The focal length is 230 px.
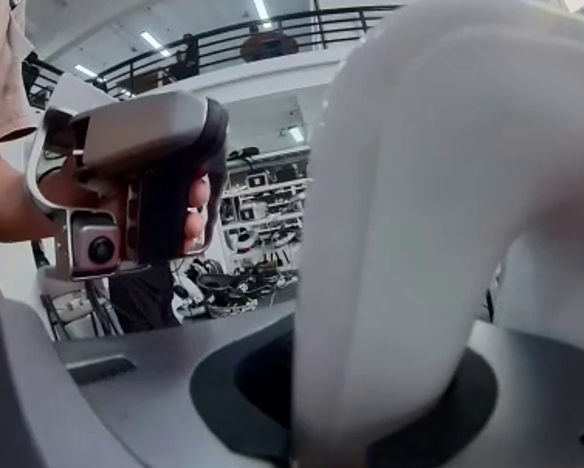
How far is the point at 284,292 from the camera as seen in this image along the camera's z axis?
72.36 inches

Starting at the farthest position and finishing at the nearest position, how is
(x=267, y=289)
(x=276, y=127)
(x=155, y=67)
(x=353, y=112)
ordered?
(x=276, y=127) → (x=155, y=67) → (x=267, y=289) → (x=353, y=112)

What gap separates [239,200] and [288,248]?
0.825m

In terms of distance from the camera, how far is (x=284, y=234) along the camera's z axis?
2.675 m

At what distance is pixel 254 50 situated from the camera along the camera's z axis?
2.415 meters

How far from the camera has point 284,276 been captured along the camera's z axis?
2.140m

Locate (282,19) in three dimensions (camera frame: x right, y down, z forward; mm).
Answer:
(-281, -2609, 2190)

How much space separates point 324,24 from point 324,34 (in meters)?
0.159

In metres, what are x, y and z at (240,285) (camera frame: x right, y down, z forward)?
(-0.415, 0.422, 1.989)

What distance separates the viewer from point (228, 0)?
297.1cm

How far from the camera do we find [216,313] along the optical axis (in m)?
1.623

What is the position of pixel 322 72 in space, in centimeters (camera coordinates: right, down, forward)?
(27.0, -178.2, 218.5)

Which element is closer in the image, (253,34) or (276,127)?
(253,34)

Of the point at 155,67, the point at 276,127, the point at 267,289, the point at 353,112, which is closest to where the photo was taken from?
the point at 353,112

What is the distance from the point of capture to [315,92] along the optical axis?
2.456 meters

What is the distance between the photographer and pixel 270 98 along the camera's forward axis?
8.072 ft

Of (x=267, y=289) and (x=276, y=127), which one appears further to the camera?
(x=276, y=127)

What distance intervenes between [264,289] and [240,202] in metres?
1.256

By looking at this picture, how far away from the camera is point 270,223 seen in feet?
8.863

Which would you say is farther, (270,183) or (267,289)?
(270,183)

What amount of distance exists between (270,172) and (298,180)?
35.0 cm

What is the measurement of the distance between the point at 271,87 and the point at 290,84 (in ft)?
0.710

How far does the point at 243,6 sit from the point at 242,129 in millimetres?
2422
